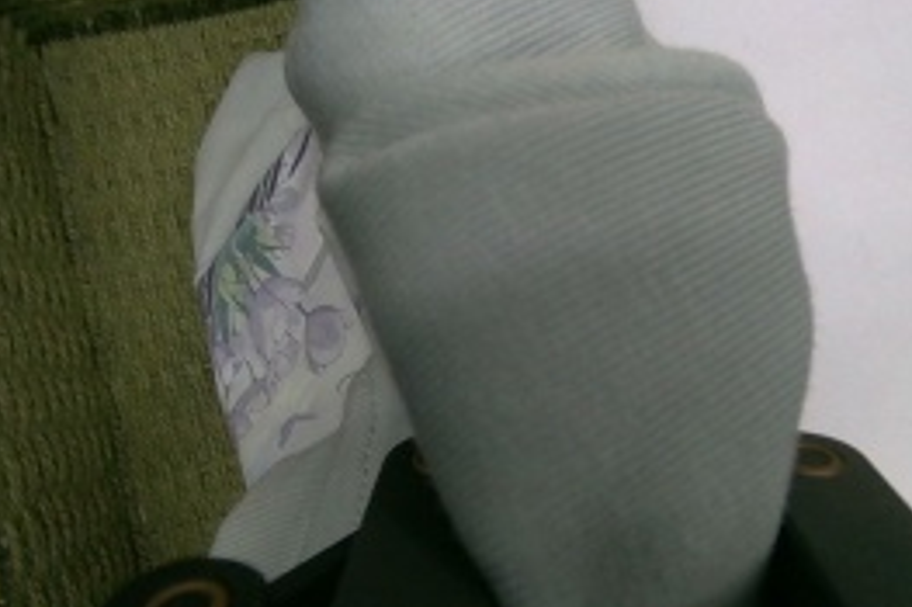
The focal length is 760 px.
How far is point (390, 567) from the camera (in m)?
0.067
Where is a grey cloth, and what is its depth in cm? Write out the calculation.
Position in the image: (553, 185)
Opposite edges: (389, 358), (788, 207)
Size in the image = √((788 − 389)² + (358 − 207)²) = 427 px
Actual size ≈ 3.8 cm
Distance = focal length × actual size ÷ size in the image = 760 × 3.8 ÷ 427 = 6.8 cm
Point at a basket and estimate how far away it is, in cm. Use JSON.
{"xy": [71, 12], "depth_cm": 36.1}
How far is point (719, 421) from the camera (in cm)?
6.5
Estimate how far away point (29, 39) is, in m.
0.369
